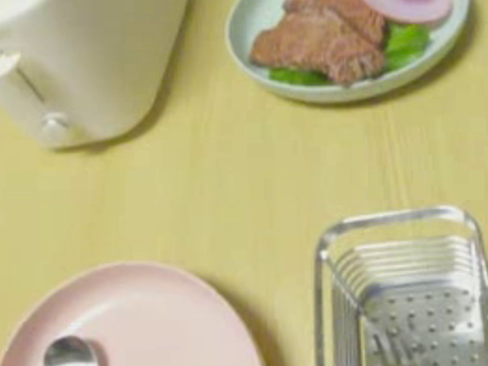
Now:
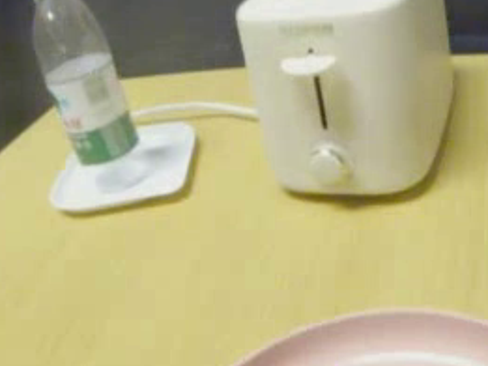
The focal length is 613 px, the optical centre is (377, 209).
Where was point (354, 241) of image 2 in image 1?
[101, 185]
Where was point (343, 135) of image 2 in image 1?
[59, 104]
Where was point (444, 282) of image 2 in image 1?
[165, 216]
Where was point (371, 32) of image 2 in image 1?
[44, 21]
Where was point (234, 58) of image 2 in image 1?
out of view
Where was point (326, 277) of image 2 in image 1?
[80, 228]
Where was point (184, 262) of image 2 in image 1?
out of view
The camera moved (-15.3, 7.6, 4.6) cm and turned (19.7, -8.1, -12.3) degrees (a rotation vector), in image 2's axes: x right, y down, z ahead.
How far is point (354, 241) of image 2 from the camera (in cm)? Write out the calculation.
Match in image 1: (101, 185)
Lens distortion: too large to triangulate
Depth by eye ≈ 43.7 cm
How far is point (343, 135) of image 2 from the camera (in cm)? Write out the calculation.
Match in image 1: (59, 104)
Lens distortion: too large to triangulate
Depth by eye ≈ 43.4 cm
